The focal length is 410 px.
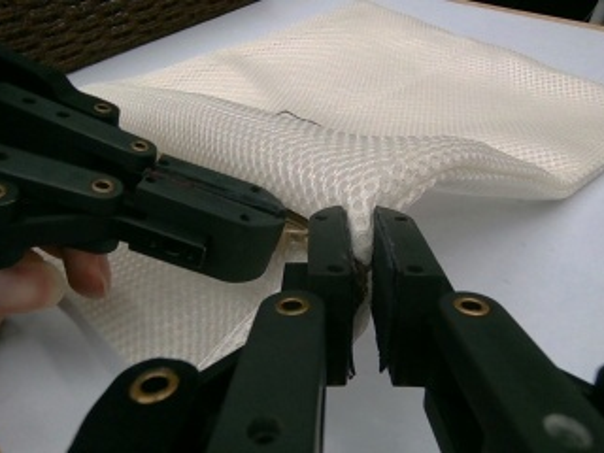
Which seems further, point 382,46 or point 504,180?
point 382,46

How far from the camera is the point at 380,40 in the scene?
363mm

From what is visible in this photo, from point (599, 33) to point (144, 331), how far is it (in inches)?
17.09

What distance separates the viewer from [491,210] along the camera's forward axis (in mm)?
211

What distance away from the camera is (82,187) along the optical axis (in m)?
0.108

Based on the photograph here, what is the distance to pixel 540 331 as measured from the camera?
0.163 metres

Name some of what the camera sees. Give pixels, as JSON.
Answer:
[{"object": "mesh", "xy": [414, 97]}]

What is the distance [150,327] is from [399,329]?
0.133 metres

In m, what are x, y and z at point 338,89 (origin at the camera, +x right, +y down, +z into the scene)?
(0.028, -0.102, 0.304)

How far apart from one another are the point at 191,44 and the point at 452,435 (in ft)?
1.329

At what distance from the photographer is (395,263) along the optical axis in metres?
0.080

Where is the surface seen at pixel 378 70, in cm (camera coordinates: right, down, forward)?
(6.1, -12.3, 32.2)

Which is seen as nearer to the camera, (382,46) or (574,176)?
(574,176)

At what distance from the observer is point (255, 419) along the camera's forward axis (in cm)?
4.9

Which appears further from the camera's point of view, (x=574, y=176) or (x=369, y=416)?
(x=574, y=176)

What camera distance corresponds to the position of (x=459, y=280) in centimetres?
18.3

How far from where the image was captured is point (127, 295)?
0.189 metres

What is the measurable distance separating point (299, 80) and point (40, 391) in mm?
257
